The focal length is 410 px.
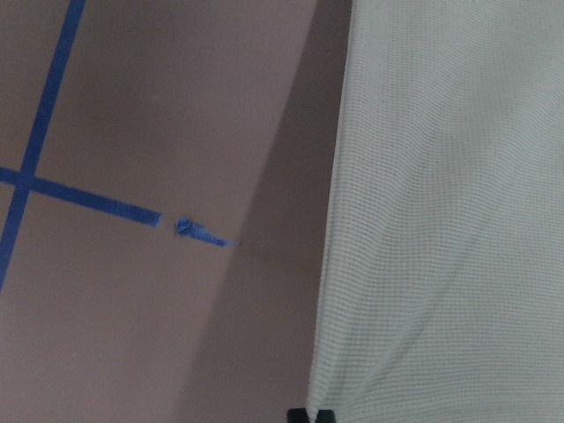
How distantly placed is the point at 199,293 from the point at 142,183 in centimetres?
8.1

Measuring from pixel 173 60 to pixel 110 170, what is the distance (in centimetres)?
8.3

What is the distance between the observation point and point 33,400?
263mm

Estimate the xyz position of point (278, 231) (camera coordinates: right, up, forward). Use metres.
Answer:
(-0.003, -0.012, 0.274)

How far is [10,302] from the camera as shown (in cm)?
26.3

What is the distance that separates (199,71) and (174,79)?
17 mm

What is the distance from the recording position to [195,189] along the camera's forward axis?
10.57 inches

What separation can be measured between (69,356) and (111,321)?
1.38 inches

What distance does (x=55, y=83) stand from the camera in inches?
10.50

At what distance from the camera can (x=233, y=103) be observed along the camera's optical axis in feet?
0.887

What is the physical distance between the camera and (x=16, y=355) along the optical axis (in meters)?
0.263

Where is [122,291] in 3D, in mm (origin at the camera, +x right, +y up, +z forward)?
(-105, -50, 268)

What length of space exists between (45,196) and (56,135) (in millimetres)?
40

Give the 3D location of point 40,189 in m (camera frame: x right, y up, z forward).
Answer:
(-0.157, 0.016, 0.265)

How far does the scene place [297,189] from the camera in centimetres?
27.5

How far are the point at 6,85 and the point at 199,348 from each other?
211mm

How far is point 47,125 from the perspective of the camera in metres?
0.266

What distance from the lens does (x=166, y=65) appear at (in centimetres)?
26.9
